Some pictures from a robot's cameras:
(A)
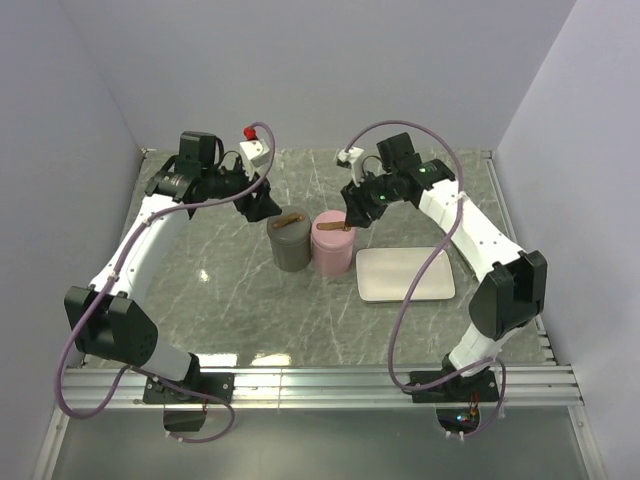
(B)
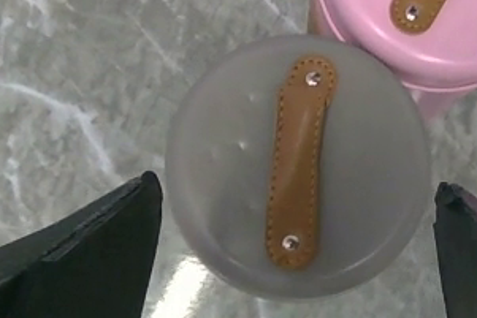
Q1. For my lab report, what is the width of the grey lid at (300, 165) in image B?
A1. Approximately 4.0 inches.

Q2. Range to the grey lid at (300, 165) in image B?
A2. Approximately 9.0 inches.

